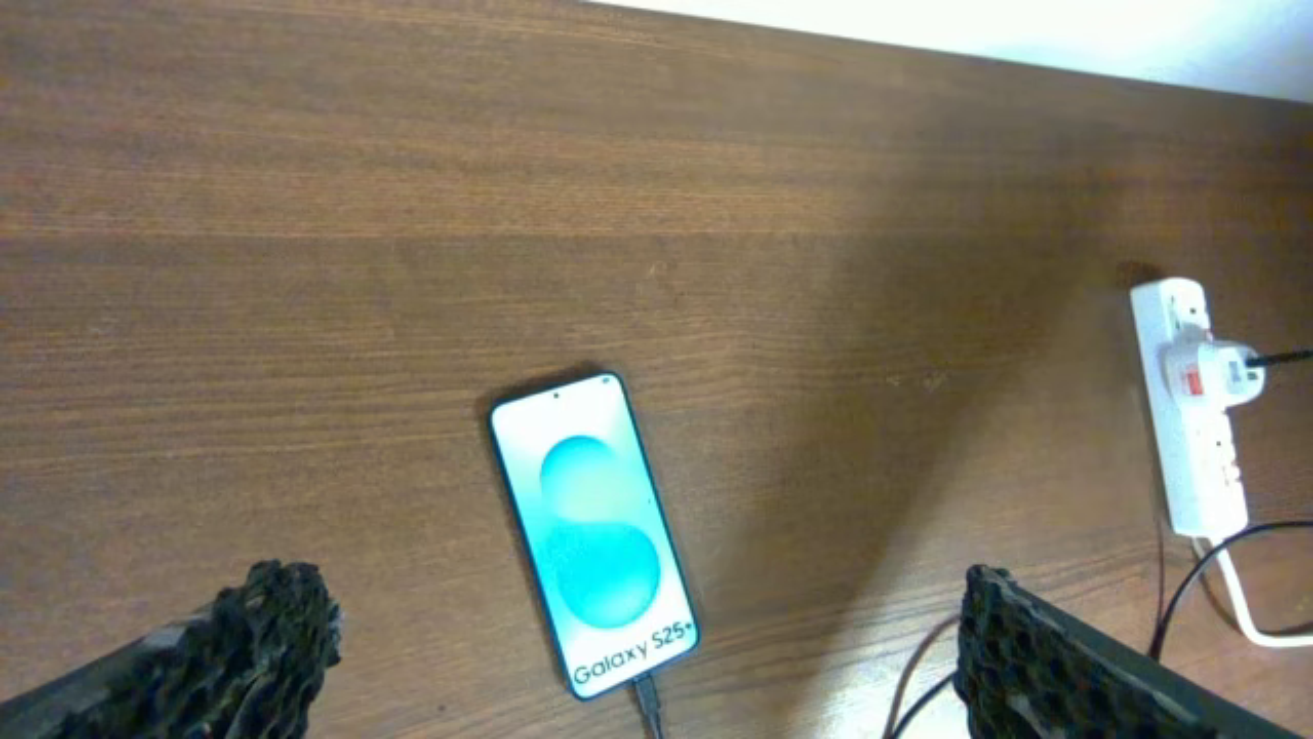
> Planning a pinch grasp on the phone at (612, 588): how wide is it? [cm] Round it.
approx. 7 cm
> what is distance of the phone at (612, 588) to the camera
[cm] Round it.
approx. 35 cm
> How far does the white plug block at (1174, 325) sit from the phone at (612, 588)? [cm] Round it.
approx. 50 cm
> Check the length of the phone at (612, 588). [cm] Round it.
approx. 16 cm
